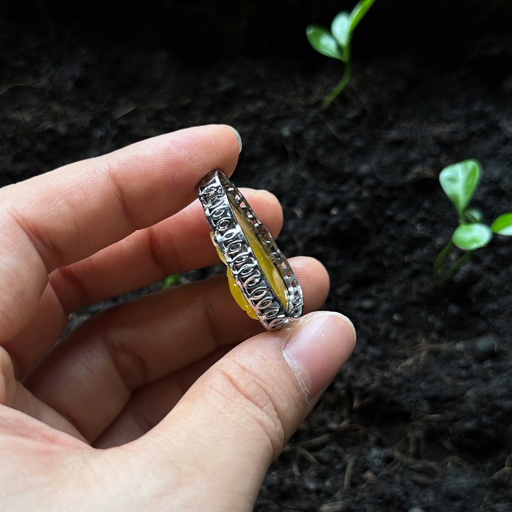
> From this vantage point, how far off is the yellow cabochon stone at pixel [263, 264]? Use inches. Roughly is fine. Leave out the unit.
6
